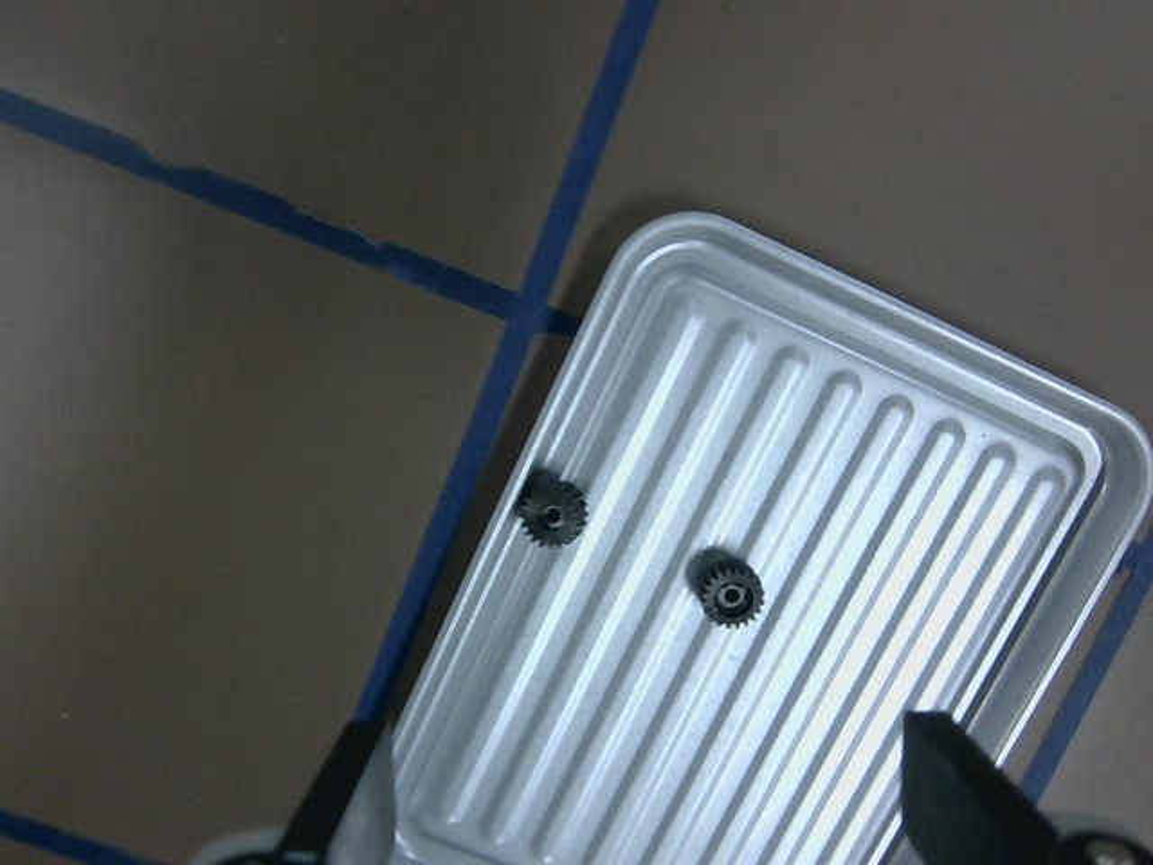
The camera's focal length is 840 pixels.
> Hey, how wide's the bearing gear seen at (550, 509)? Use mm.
~24 mm
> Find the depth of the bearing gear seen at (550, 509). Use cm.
~28.0 cm
